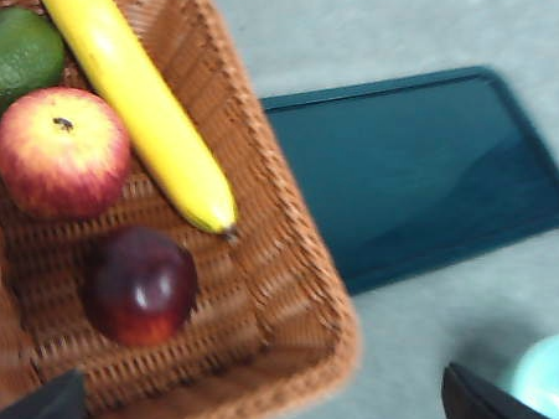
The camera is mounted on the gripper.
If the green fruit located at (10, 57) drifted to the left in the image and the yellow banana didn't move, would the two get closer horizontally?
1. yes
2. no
2. no
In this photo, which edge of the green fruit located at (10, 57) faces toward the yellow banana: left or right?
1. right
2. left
1. right
